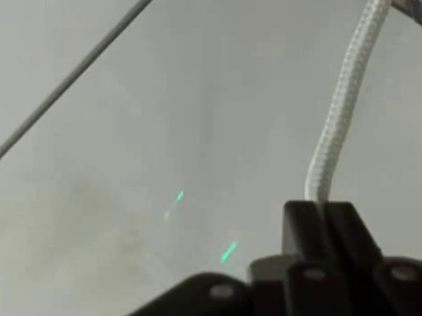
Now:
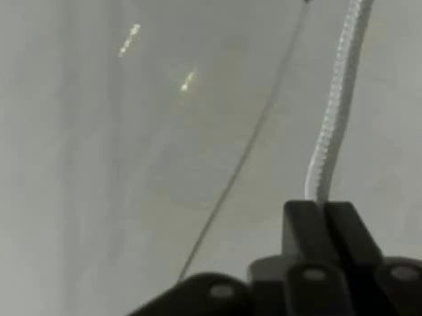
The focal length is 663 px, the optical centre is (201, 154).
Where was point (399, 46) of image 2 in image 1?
out of view
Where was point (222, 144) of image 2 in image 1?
out of view
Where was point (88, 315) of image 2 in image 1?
out of view
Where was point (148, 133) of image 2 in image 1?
out of view
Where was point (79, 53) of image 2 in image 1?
out of view
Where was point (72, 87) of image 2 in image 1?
out of view
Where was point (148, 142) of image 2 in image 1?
out of view
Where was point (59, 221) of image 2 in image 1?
out of view
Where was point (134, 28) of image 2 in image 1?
out of view
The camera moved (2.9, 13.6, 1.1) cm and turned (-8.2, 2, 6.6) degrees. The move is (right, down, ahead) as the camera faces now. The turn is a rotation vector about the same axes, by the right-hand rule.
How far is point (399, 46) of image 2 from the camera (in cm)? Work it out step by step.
Match in image 1: out of view, so can't triangulate
Depth by eye: about 37.4 cm
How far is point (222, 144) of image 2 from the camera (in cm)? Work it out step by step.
Match in image 1: out of view, so can't triangulate
Depth by eye: about 34.6 cm
